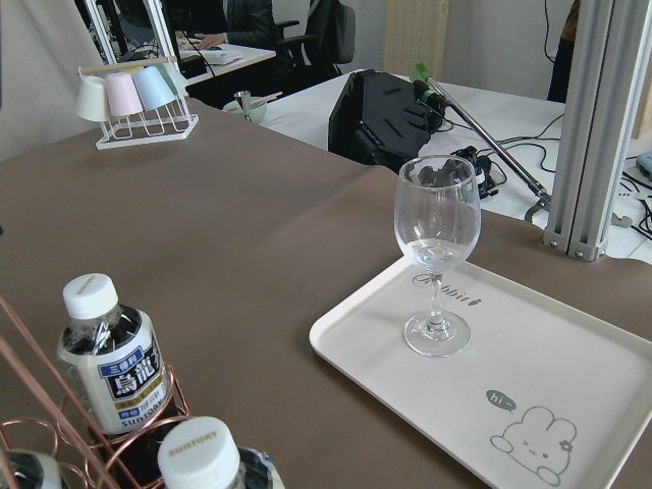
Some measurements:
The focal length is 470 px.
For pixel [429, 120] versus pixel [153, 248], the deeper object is pixel [429, 120].
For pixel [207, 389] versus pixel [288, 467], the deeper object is pixel [207, 389].
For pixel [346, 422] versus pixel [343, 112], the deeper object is pixel [343, 112].
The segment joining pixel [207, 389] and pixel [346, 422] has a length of 15.5 cm.
